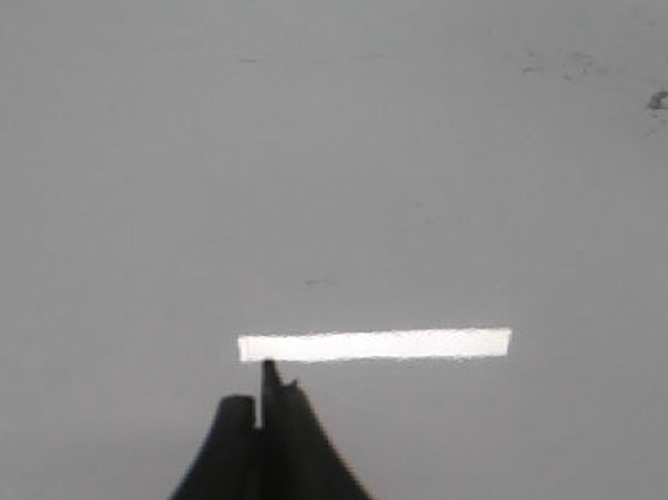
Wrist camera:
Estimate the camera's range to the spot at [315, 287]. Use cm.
Its depth is about 33.0 cm.
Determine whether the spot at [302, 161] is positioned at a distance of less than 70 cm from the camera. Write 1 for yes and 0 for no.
1
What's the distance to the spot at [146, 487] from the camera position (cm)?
31.7 cm from the camera.
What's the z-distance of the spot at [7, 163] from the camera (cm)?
About 33.9 cm from the camera.
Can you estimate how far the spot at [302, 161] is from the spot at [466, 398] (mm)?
About 115 mm.
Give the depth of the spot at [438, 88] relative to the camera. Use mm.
Maybe 339 mm.
